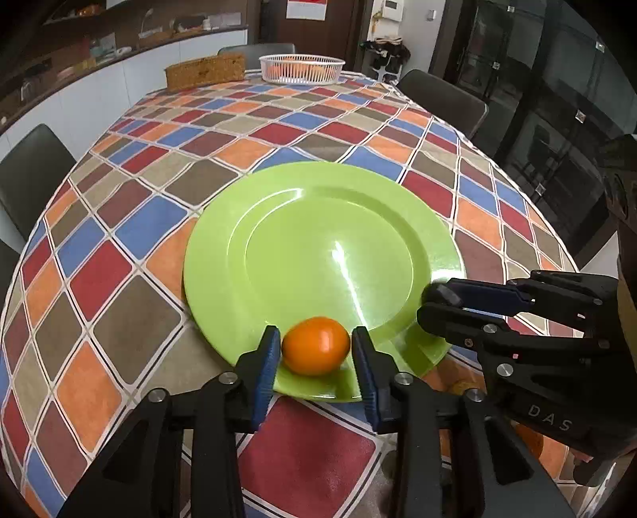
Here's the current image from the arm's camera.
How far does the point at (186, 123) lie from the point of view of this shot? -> 34.7cm.
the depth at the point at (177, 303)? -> 15.8cm.
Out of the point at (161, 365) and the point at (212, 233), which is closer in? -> The point at (161, 365).
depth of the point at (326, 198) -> 22.6cm.
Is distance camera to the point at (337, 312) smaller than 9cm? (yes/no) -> No.
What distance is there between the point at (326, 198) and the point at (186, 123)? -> 34.5cm.
